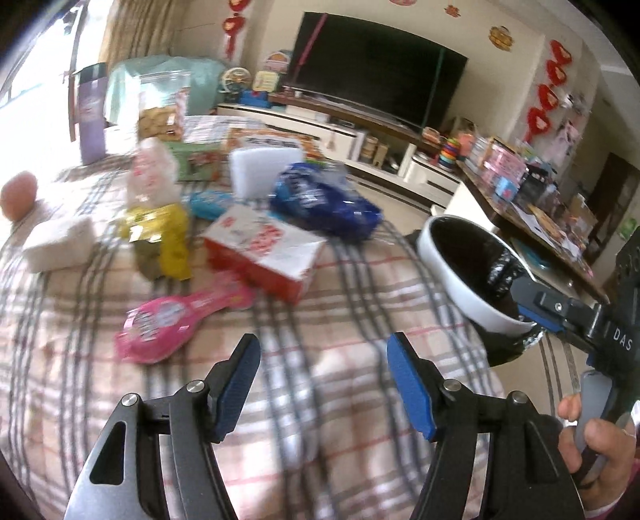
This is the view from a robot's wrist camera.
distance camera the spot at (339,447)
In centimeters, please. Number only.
12.0
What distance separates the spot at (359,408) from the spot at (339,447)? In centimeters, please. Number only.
2.9
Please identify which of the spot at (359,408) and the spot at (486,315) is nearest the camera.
spot at (359,408)
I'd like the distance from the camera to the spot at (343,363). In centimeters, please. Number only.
15.4
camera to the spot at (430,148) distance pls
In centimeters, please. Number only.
138.1
